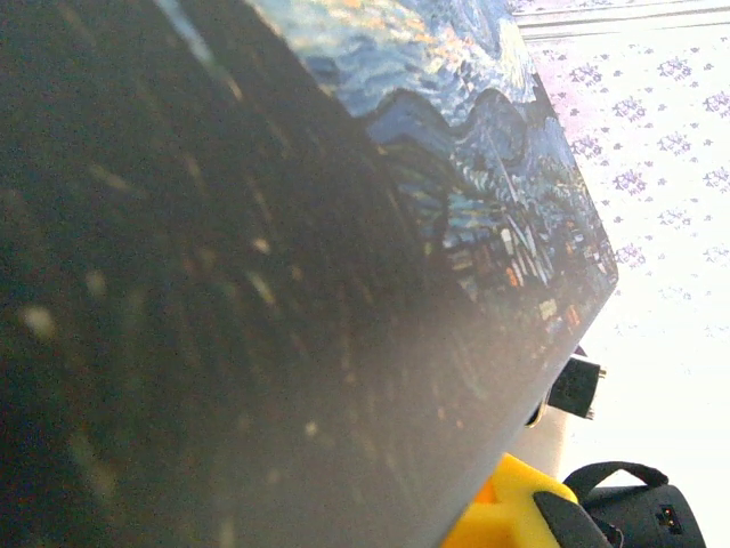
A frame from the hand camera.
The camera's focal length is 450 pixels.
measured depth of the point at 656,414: 27 inches
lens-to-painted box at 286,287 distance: 2 inches
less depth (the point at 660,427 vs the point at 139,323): the point at 139,323
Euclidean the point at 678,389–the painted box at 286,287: 33 inches
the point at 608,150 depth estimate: 28 inches
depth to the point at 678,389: 27 inches
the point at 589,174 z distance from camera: 28 inches
